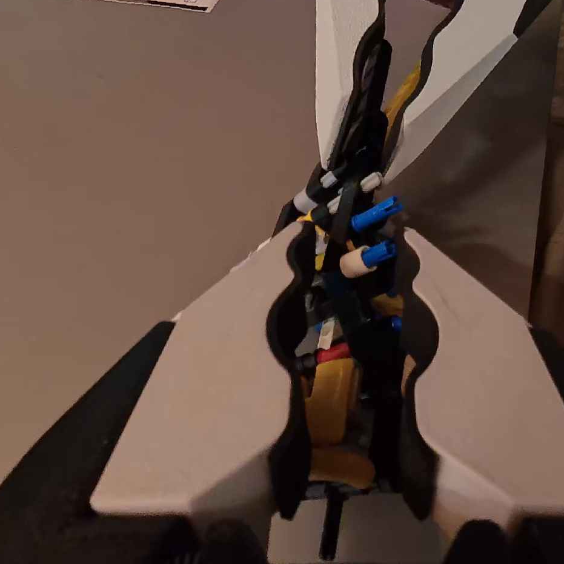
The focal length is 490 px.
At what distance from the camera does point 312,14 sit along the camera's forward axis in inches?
13.14

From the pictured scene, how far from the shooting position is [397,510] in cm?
16.0

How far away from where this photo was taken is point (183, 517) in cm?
6.6

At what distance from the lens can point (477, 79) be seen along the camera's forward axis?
0.147 meters

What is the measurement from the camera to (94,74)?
32.3cm

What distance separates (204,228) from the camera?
0.792 ft
